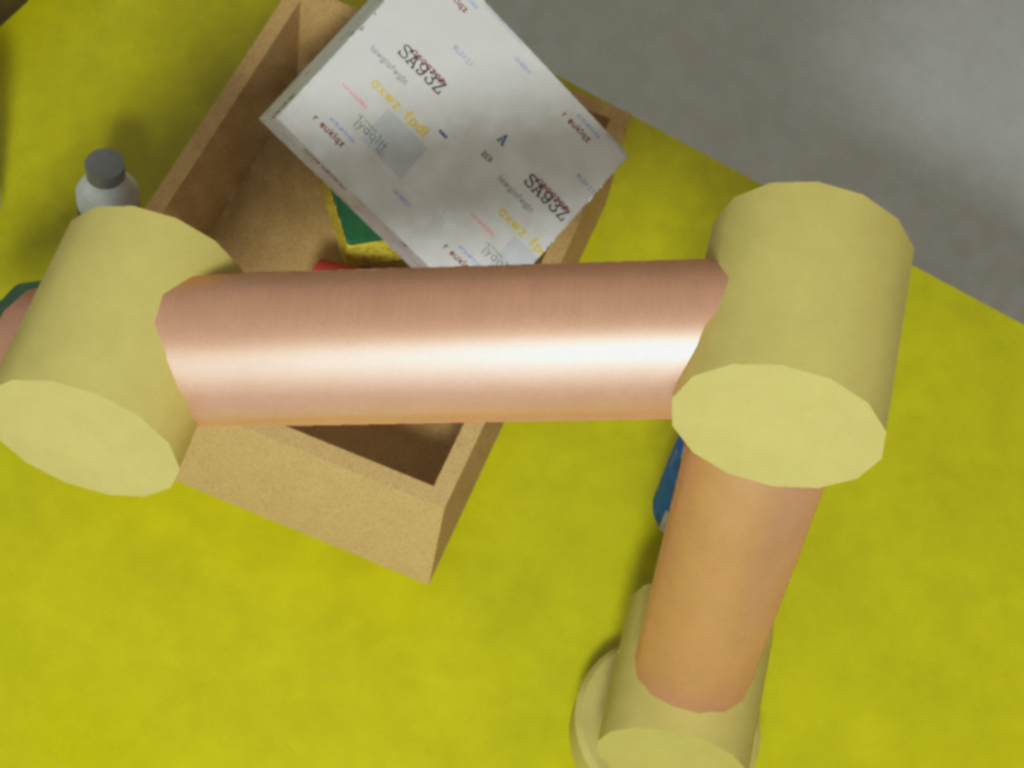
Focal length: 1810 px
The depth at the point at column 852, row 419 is 0.8 m.
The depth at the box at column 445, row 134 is 1.3 m.
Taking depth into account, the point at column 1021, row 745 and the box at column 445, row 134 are 0.6 m apart.
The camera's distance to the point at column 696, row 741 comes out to 1.2 m.
